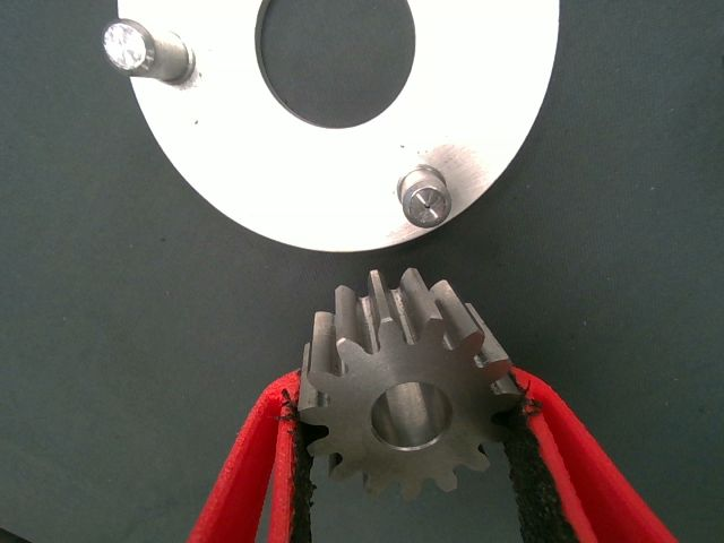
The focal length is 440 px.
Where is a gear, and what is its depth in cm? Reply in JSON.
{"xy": [405, 379], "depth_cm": 7.9}
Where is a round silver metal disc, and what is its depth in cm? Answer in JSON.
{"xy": [312, 187], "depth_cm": 15.2}
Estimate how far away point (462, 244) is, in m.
0.164
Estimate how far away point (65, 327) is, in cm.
18.6
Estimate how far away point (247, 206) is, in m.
0.155
